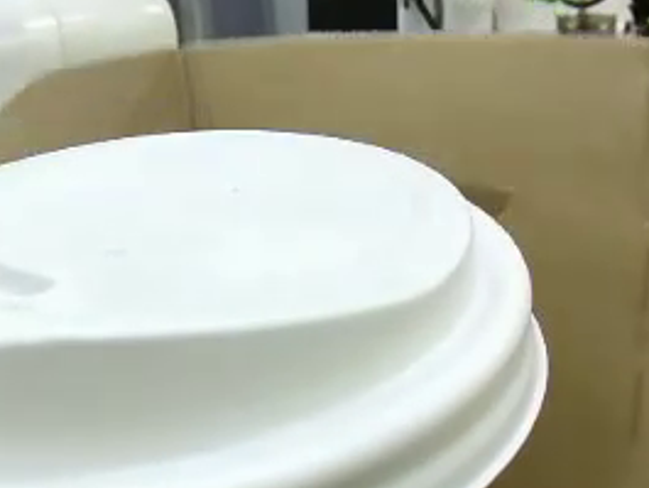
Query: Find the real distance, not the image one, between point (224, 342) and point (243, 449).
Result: roughly 0.008 m
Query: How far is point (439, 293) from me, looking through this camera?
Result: roughly 0.075 m
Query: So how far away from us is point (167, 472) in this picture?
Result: roughly 0.063 m
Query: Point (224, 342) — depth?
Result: roughly 0.064 m
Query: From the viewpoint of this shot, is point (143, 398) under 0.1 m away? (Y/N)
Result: Y
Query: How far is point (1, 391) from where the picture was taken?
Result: roughly 0.062 m
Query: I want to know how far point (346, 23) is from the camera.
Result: roughly 3.045 m
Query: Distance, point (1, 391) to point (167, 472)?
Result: roughly 0.014 m
